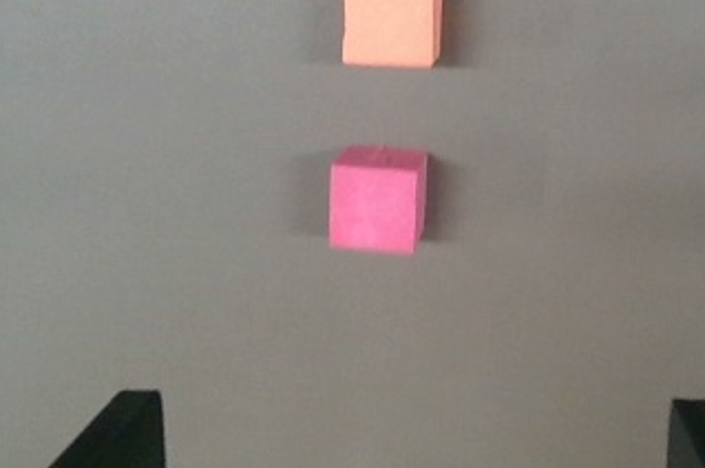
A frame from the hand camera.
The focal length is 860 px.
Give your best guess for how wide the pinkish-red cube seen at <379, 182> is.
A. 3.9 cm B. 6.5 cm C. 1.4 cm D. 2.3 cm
B
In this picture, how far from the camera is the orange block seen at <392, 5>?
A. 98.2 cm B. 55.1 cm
B
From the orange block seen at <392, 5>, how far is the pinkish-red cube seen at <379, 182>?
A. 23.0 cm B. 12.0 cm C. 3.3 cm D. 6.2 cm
B
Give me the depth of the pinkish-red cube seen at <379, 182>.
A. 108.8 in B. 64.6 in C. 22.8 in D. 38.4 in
C
